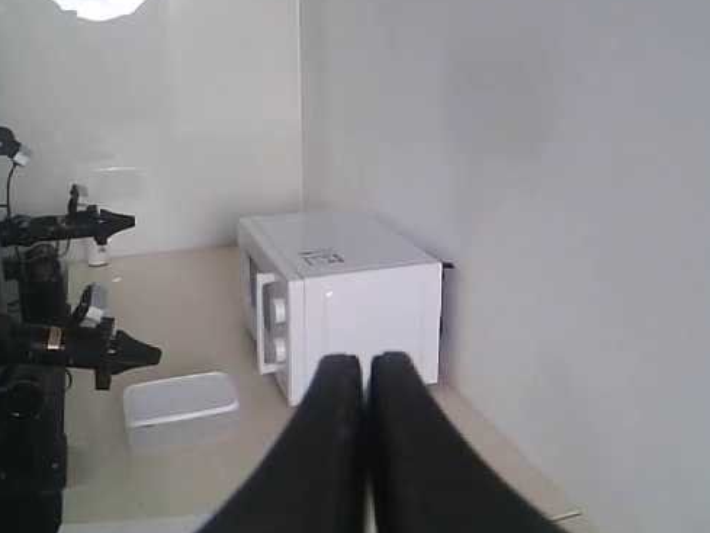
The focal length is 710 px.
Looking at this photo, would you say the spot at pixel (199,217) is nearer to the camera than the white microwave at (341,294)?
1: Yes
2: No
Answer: 2
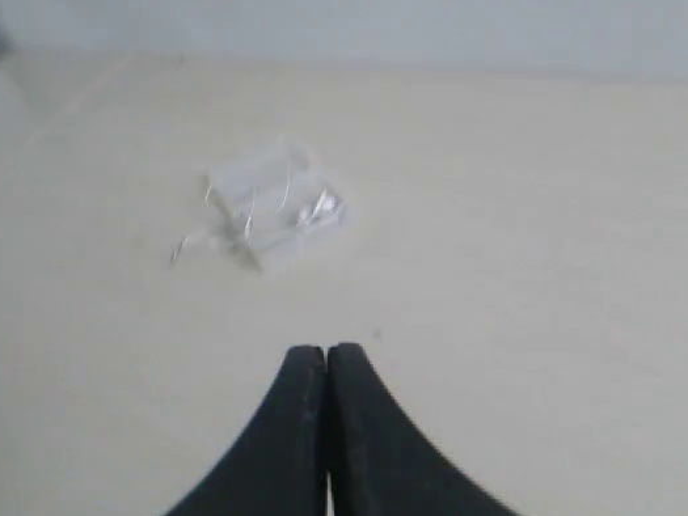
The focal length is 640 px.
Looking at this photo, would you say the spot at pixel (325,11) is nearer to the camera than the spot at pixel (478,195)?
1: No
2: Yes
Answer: 1
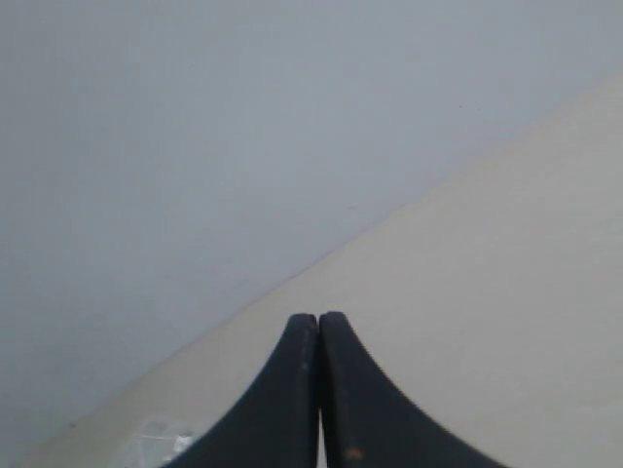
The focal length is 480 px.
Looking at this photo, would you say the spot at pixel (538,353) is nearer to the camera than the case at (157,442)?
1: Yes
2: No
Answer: 1
